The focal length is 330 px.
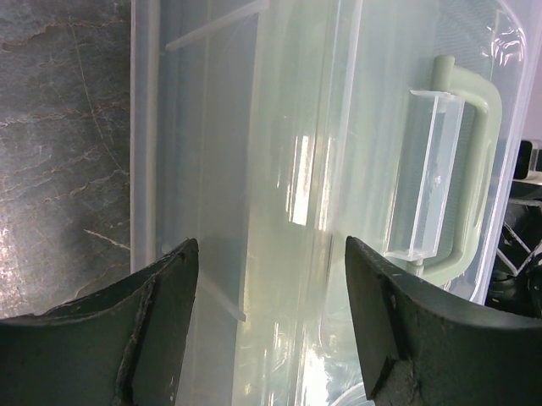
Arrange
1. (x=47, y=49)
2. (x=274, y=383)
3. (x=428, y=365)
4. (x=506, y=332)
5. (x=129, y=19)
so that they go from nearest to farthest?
1. (x=506, y=332)
2. (x=428, y=365)
3. (x=274, y=383)
4. (x=47, y=49)
5. (x=129, y=19)

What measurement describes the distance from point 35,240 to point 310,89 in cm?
25.4

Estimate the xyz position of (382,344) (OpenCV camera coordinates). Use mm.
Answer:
(31, 41, 96)

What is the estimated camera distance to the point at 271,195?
0.389 feet

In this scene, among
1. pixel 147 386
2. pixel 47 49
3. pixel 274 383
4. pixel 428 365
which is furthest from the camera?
pixel 47 49

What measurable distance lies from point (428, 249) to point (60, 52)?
0.284 m

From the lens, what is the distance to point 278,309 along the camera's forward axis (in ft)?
0.420

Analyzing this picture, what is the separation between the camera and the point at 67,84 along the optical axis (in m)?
0.247

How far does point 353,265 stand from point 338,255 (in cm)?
1.6

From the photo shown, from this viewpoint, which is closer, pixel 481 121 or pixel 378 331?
pixel 378 331

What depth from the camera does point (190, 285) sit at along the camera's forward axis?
13.2 cm

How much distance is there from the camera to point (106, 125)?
0.267 meters

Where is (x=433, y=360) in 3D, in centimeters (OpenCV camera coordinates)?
(3.1, 3.1, 6.5)

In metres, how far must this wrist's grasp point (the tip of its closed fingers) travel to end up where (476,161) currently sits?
0.126

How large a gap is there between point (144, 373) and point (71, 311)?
2.7cm

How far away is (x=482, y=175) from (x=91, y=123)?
27.8cm

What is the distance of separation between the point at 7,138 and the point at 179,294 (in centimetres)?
21.2

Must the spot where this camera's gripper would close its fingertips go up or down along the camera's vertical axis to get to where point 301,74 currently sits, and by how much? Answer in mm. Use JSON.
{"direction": "up", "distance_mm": 64}

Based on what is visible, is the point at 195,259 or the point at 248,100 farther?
the point at 195,259

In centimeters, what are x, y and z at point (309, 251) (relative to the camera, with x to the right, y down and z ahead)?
(1.3, 1.9, 13.0)

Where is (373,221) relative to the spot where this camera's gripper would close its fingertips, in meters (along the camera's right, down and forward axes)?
(0.050, -0.011, 0.013)

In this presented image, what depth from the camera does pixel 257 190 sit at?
116 millimetres

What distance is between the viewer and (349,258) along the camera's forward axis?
13.6 cm

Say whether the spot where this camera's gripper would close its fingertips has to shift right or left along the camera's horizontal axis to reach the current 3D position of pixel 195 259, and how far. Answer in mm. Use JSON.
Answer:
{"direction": "left", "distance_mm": 32}

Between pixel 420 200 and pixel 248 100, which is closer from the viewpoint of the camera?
pixel 248 100

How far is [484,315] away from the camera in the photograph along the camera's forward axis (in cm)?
6.5

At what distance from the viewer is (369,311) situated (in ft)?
0.354
